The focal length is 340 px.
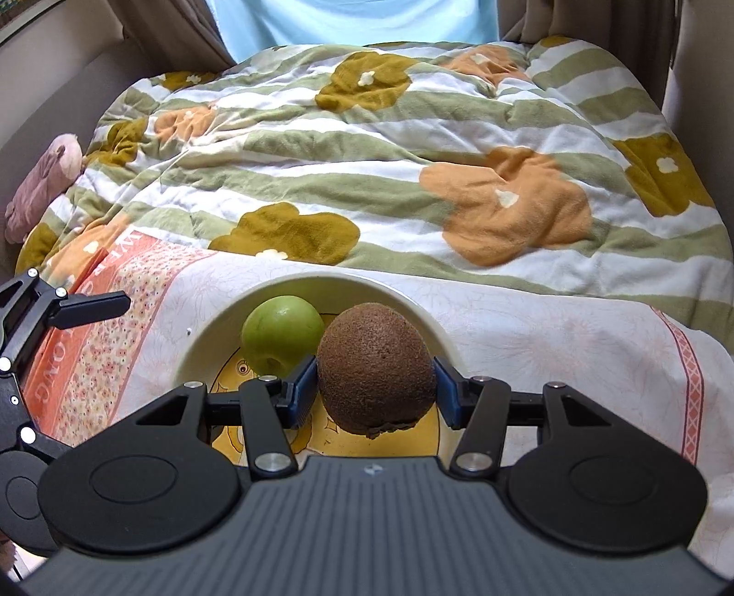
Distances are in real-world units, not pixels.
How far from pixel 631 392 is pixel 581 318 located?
0.220 feet

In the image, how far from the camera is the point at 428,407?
12.0 centimetres

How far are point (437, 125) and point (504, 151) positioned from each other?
0.14 m

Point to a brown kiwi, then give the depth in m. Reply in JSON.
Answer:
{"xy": [377, 367], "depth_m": 0.115}

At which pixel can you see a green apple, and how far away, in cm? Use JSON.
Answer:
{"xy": [281, 331], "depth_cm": 18.9}

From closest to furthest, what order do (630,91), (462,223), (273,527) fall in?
1. (273,527)
2. (462,223)
3. (630,91)

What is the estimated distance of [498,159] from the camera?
553 mm

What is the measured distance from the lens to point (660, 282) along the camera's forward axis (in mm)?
351

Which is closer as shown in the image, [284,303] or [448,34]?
[284,303]

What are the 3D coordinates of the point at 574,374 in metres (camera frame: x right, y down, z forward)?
(0.133, 0.061, 0.190)

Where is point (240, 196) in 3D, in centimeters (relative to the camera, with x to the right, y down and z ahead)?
(-27.2, -17.6, 65.9)

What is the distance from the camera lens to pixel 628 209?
43.8cm

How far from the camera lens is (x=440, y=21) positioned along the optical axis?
38.26 inches

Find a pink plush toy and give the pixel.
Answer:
(41, 184)

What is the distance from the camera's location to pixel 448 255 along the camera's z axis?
18.42 inches

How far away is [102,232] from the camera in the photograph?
71.2 centimetres

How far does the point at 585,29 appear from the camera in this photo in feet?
2.05

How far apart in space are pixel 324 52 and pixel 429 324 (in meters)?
0.96

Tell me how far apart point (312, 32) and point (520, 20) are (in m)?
0.82
